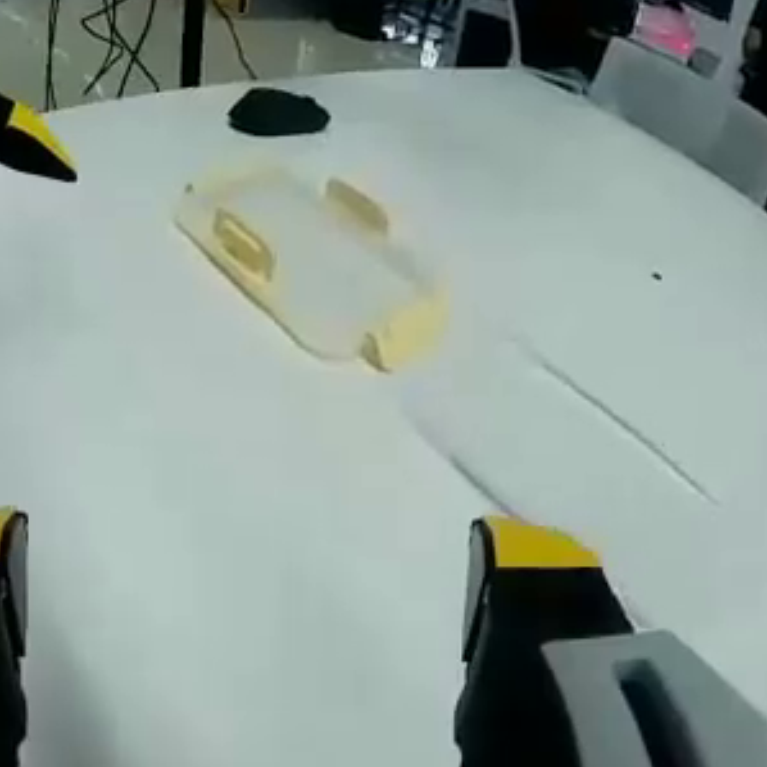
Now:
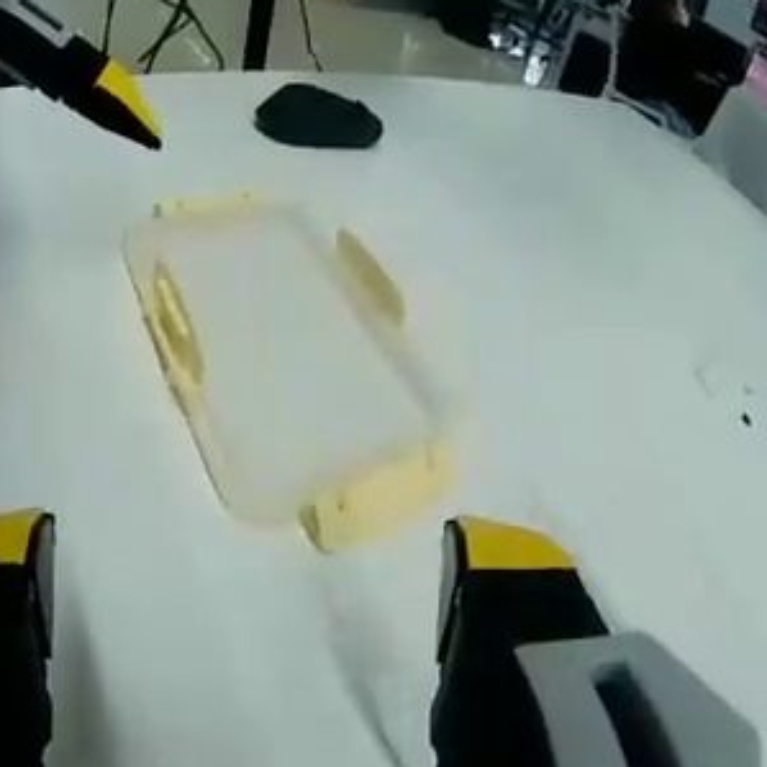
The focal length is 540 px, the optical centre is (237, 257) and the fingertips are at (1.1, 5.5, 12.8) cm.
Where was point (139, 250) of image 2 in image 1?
[189, 213]
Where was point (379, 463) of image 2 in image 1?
[402, 308]
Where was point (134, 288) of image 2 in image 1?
[191, 240]
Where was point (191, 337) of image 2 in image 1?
[263, 250]
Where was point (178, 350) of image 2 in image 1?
[251, 263]
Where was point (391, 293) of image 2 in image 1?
[377, 214]
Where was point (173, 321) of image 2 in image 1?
[244, 245]
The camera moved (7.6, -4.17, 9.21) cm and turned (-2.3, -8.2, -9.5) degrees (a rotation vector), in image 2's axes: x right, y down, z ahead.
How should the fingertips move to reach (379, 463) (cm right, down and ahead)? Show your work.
In image 1: (402, 308)
Lens distortion: too large to triangulate
Depth by eye ~ 20.2 cm
Right of the camera ~ 5.7 cm
Down from the camera ~ 8.3 cm
Offset = (right, down, depth) - fingertips = (5.7, 8.3, 20.2) - (1.1, 5.5, 12.8) = (4.6, 2.8, 7.4) cm
Would closing now pinch that exact spot? no
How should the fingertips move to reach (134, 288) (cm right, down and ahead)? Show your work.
In image 1: (191, 240)
Lens distortion: small
With the camera's turn undone = (191, 240) rotated by (2.3, 8.2, 9.5) degrees = (273, 217)
Parallax in x = 273 - 134 = 139 px
Pixels from centre = 273 - 237 = 36 px
Depth = (focal length * move right - pixels from centre * move ahead) / parallax = (540 * 7.6 - 36 * 9.21) / 139 = (4104 - 331.56) / 139 = 3772.44 / 139 = 27.1 cm
Right of the camera = (x - centre x) * depth / focal length = (134 - 237) * 27.1 / 540 = -5.2 cm
Down from the camera = (y - centre y) * depth / focal length = (288 - 257) * 27.1 / 540 = 1.6 cm
Offset = (right, down, depth) - fingertips = (-5.2, 1.6, 27.1) - (1.1, 5.5, 12.8) = (-6.3, -3.9, 14.3) cm
Would closing now pinch that exact spot? no
